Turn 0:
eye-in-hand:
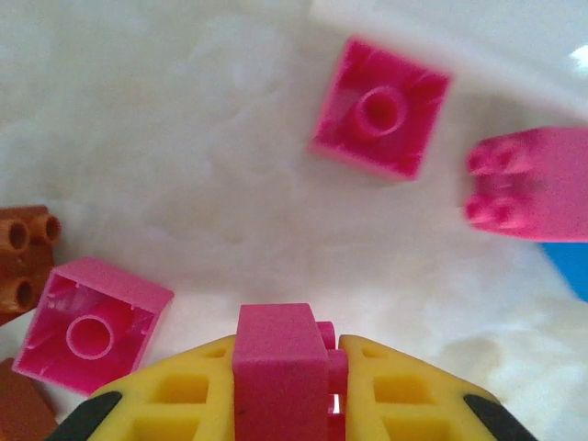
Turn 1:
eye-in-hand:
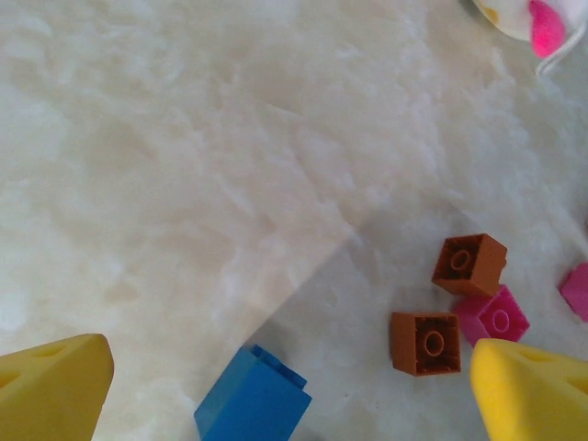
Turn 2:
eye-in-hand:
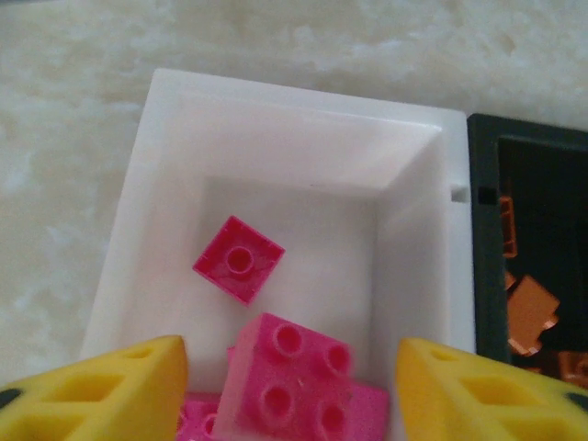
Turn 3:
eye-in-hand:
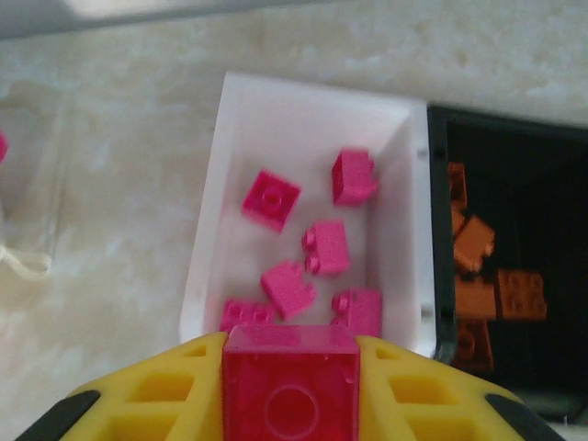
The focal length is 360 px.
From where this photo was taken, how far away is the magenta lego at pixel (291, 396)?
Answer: 7.7 cm
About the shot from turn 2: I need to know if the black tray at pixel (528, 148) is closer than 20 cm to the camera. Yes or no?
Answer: yes
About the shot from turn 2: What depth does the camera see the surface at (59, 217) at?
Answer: 19.3 cm
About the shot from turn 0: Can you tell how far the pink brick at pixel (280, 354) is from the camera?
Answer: 7.2 cm
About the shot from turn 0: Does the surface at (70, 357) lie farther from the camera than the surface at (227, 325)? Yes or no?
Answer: no
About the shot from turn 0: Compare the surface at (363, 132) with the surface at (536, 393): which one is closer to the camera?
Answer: the surface at (363, 132)
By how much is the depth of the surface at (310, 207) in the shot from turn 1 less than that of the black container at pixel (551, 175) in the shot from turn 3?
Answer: 4.8 cm
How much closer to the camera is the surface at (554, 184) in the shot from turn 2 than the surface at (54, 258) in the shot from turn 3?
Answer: 7.3 cm
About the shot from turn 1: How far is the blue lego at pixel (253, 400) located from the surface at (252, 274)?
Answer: 6.2 cm
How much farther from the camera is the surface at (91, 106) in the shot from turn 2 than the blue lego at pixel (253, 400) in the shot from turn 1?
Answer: 6.2 cm
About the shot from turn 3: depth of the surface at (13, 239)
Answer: 24.0 cm
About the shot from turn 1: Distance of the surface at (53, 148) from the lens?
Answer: 16.5 cm
